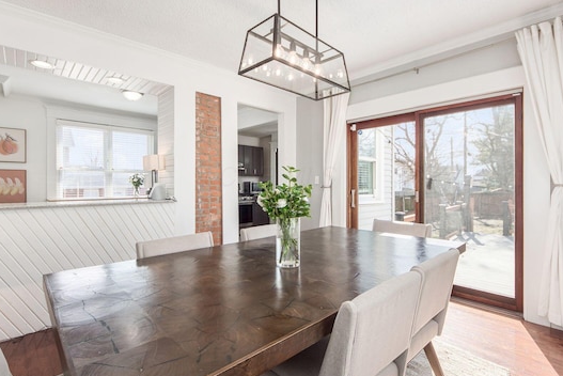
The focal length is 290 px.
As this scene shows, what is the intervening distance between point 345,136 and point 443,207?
1.54 m

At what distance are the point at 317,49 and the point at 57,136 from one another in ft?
16.4

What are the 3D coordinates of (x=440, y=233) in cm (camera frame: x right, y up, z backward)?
(182, -51, -342)

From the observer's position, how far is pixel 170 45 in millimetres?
2941

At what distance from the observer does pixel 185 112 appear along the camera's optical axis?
10.7ft

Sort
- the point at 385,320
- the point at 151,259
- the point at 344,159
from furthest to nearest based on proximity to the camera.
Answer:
the point at 344,159 > the point at 151,259 > the point at 385,320

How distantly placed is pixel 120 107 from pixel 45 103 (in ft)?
3.76

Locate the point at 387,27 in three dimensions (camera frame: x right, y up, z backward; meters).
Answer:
(1.01, 1.54, -2.74)

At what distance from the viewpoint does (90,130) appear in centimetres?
525

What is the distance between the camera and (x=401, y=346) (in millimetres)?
1188

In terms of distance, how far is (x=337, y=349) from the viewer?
0.91 m

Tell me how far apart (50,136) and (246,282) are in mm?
5329

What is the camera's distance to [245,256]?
5.77 feet

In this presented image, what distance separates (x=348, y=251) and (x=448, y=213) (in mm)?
2041

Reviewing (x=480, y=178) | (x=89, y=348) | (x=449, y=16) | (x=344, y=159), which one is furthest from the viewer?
(x=344, y=159)

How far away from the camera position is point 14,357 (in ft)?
6.64

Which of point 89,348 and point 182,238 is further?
point 182,238

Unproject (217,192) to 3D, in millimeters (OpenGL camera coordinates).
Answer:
(-826, -54, -3638)

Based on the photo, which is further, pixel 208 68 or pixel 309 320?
pixel 208 68

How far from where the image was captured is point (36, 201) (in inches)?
185

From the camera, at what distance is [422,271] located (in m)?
1.20

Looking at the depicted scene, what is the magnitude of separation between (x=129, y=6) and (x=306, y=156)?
304 cm
